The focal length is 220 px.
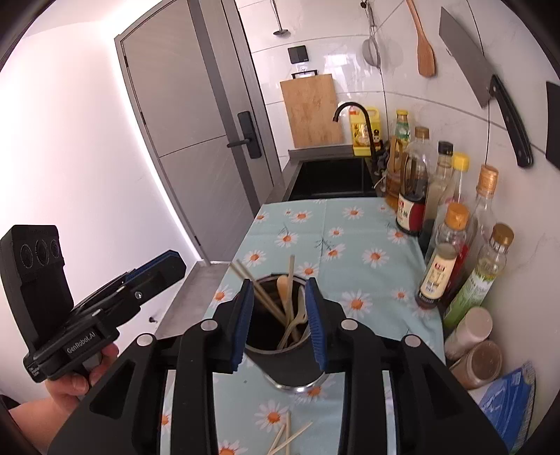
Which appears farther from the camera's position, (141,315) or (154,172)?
(154,172)

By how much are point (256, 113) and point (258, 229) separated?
28.40 inches

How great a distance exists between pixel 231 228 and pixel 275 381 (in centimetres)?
138.1

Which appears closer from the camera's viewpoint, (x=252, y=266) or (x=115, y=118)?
(x=252, y=266)

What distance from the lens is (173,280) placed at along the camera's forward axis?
0.135m

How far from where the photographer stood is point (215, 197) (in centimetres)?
143.8

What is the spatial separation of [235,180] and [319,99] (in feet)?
2.352

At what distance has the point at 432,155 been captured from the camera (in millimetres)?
342

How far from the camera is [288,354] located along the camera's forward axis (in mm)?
174

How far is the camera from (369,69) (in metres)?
0.716

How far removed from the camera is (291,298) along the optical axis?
9.83 inches

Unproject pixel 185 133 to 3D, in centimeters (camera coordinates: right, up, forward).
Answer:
(-58.6, 62.3, 117.2)

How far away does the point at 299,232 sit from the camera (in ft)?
1.896

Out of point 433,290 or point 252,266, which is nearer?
point 433,290

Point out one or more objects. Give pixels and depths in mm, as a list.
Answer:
- dark utensil cup (276,364): 188 mm
- black sink (333,176): 1032 mm
- daisy tablecloth (350,245): 494 mm
- wooden spoon (282,285): 246 mm

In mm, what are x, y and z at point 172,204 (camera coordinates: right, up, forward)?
(-840, 217, 1560)

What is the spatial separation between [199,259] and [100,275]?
1.017m

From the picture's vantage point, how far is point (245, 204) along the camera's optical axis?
4.660ft
